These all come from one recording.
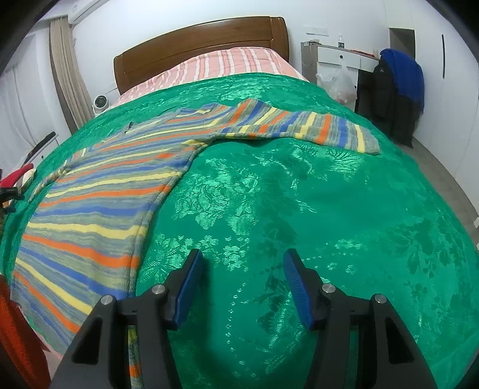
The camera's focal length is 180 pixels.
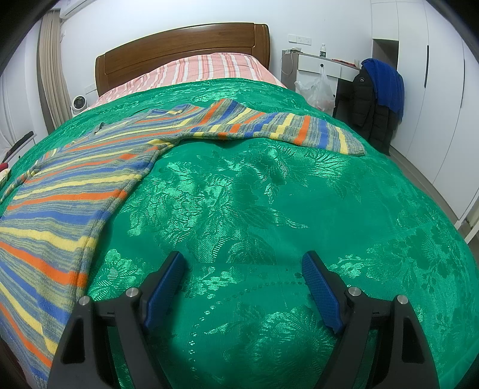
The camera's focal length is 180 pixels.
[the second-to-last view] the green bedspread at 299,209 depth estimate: 15.4 cm.
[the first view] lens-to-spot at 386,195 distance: 12.7 cm.
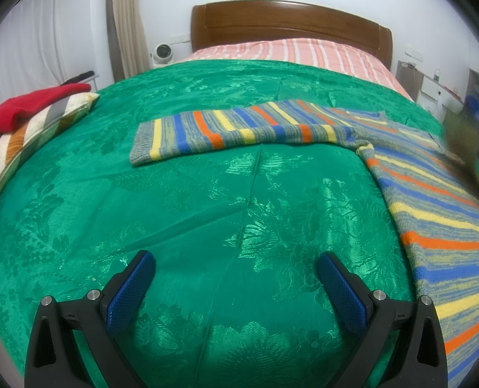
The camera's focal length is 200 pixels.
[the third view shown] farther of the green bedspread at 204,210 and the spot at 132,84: The spot at 132,84.
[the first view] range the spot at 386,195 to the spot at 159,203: 20.9 cm.
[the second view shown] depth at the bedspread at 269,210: 13.8 cm.
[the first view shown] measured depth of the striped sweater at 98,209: 16.8 cm.
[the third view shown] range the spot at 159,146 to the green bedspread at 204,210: 8.9 cm.
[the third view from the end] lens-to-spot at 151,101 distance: 71.9 cm.
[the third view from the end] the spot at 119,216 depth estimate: 15.7 cm.
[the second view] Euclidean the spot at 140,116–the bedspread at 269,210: 39.7 cm.
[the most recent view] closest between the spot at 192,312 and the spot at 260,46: The spot at 192,312.
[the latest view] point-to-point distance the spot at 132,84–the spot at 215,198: 60.0 cm.
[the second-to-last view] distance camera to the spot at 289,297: 8.8 cm.
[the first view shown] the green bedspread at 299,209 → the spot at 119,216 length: 17.2 cm.
